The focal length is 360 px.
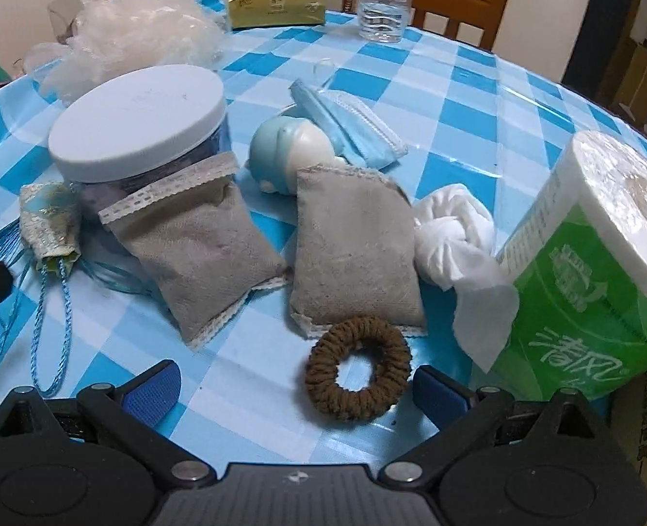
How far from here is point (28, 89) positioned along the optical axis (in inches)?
10.27

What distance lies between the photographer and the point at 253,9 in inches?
15.26

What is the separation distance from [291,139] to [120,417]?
15.3 centimetres

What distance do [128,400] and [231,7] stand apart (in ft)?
1.57

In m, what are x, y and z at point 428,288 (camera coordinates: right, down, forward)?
(0.054, 0.013, 0.180)

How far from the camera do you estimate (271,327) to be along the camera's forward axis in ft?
0.53

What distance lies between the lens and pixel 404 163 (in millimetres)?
243

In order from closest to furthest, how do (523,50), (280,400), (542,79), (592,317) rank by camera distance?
(592,317) < (280,400) < (542,79) < (523,50)

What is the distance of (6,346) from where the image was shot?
5.43 inches

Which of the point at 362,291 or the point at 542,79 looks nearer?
the point at 362,291

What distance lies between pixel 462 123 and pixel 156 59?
0.821ft

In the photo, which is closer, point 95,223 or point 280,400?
point 280,400

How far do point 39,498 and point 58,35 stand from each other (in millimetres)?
552

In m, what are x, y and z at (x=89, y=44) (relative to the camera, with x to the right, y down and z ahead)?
(-0.154, -0.152, 0.174)

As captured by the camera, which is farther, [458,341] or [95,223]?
[95,223]

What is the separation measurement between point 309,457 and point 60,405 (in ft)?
0.31

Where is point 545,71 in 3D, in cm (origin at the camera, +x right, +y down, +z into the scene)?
(119.6, -103.0, 146.5)

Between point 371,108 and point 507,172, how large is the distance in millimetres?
123

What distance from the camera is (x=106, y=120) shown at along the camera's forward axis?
143 mm

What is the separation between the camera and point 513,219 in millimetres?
221

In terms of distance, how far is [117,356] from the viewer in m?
0.15

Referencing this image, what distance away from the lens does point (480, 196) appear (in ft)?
0.75

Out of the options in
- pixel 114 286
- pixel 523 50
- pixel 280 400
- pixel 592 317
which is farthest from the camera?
pixel 523 50
